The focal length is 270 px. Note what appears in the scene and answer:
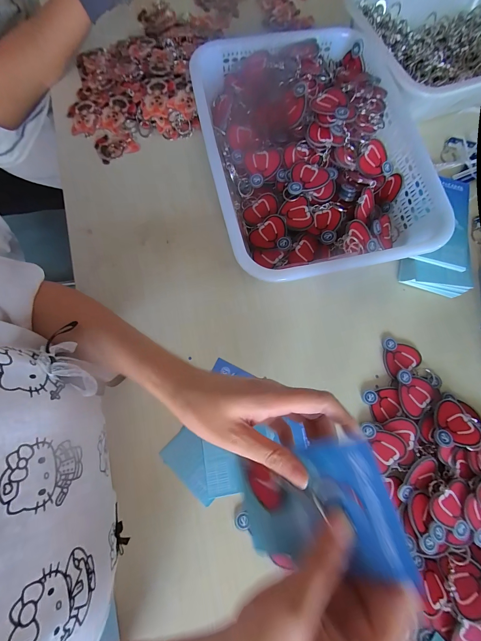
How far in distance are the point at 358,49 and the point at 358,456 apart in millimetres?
526

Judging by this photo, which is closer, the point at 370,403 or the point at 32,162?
the point at 370,403

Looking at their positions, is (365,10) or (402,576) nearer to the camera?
(402,576)

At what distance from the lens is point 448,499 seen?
11.38 inches

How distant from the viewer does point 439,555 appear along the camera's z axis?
0.948 ft

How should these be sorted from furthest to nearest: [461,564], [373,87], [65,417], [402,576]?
[373,87] → [461,564] → [65,417] → [402,576]

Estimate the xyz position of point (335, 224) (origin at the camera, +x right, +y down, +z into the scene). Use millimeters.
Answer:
(122, -123, 346)

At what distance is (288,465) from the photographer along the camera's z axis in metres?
0.184

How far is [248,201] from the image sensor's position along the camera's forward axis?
384 mm

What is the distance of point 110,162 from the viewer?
0.409 meters

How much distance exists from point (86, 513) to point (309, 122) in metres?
0.490

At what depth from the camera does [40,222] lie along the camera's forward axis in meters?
0.748

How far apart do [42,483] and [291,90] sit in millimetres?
507

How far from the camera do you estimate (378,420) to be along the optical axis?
32.7 centimetres

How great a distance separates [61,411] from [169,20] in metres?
0.665

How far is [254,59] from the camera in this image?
1.248ft

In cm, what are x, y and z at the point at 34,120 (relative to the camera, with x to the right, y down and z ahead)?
(-42.4, -41.3, 55.3)

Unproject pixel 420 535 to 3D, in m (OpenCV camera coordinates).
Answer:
(0.196, 0.233, 0.291)

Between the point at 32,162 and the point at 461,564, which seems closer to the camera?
the point at 461,564

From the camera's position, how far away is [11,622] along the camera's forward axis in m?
0.147

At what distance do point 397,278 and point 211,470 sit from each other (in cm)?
35.1

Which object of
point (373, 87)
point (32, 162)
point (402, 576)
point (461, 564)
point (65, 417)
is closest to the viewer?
point (402, 576)

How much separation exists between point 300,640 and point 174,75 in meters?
0.628
